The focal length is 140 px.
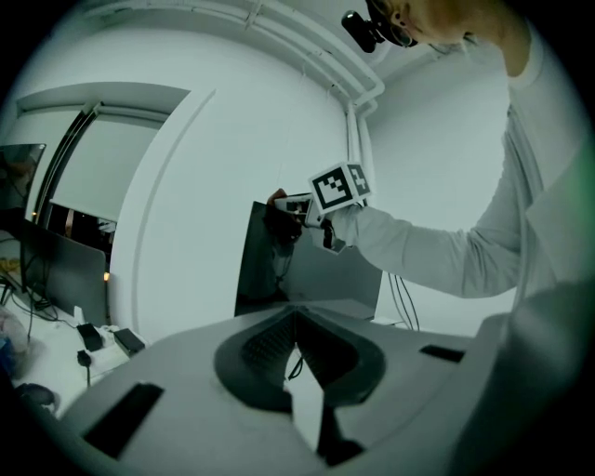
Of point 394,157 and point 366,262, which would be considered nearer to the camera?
point 366,262

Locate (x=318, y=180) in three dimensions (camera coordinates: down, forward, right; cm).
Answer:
(-9.0, 20.9, 3.4)

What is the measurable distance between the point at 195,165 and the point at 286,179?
16.29 inches

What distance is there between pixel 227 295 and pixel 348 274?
45.3 centimetres

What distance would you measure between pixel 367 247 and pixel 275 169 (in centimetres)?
59.1

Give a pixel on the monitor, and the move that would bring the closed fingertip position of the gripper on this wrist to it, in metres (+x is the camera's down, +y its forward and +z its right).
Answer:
(265,271), offset (0.027, 0.225, -0.084)

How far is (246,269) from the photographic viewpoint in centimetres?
31.3

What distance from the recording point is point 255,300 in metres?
0.319

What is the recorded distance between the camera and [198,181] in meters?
0.451

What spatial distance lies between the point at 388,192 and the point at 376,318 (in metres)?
0.982

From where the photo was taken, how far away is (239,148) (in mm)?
544

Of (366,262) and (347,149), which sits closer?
(366,262)

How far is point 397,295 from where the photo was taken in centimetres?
82.1

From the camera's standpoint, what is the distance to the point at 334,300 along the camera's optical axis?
1.449 ft

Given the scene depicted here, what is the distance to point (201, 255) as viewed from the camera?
17.46 inches

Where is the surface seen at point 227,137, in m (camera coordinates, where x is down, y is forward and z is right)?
(-0.456, 0.514, -0.312)

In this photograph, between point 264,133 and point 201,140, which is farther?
point 264,133

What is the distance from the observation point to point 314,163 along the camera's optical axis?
2.593ft
